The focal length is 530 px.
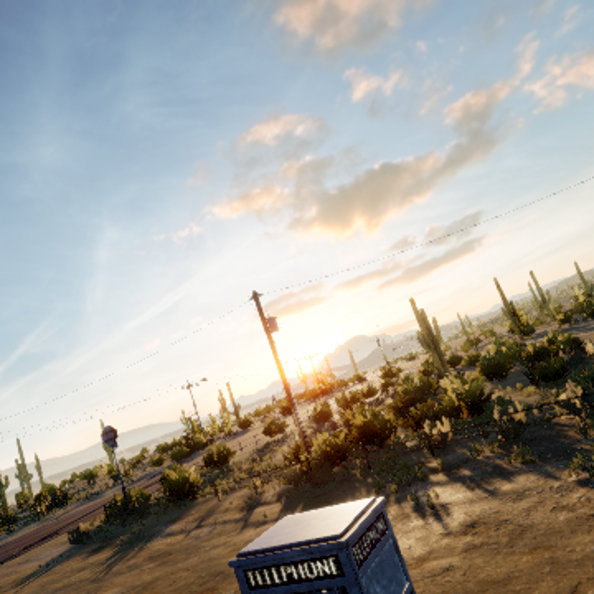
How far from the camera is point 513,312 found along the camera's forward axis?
75.1m

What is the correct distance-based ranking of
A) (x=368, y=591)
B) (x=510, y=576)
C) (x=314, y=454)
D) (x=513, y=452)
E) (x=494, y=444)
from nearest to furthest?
(x=368, y=591) < (x=510, y=576) < (x=513, y=452) < (x=494, y=444) < (x=314, y=454)

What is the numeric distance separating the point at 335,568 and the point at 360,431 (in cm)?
2126

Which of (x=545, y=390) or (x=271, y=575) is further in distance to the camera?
(x=545, y=390)

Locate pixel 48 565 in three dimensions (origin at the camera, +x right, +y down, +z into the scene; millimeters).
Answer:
(-9978, 10783, 19911)

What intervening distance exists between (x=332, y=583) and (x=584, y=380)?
20.6 metres

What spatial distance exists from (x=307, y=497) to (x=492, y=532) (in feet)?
30.1

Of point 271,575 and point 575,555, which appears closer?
point 271,575

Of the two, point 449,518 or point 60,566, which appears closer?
point 449,518

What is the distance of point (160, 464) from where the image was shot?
52.9m

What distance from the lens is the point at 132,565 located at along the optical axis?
16.2m

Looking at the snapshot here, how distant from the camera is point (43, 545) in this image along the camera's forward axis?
85.1 feet

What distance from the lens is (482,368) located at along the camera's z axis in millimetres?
35376

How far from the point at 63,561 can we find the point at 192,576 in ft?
32.4

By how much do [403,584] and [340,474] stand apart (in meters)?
17.5

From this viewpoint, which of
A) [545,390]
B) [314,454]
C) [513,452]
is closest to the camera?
[513,452]

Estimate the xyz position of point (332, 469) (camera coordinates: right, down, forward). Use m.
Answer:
(1.34, 7.35, 22.36)

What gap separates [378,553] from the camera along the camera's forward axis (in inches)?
163

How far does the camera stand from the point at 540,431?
18201 mm

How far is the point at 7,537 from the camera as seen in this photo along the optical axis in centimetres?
3540

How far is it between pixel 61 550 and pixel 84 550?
114 inches

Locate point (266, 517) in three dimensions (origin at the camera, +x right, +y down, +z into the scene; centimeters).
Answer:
(-111, 736, 1731)

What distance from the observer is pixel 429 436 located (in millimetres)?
19345
